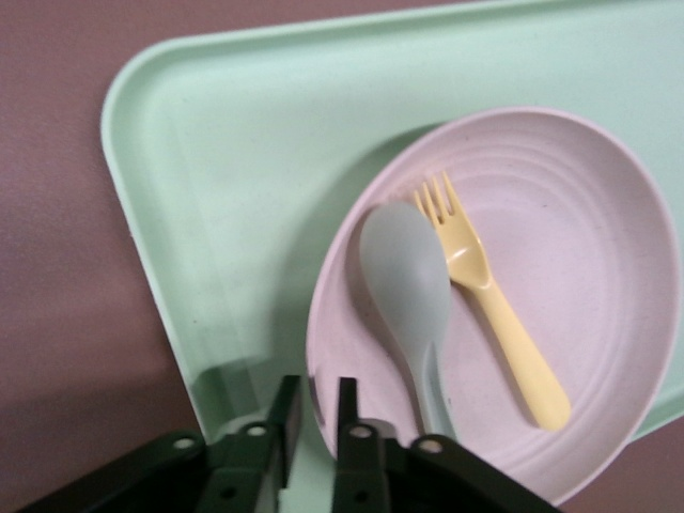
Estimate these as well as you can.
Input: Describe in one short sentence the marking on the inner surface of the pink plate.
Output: The pink plate has faint, curved concentric ridges on its inner surface.
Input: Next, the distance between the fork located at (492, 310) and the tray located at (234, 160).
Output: 0.133 m.
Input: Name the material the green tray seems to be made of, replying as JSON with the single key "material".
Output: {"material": "plastic"}
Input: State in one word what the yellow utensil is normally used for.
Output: Eating
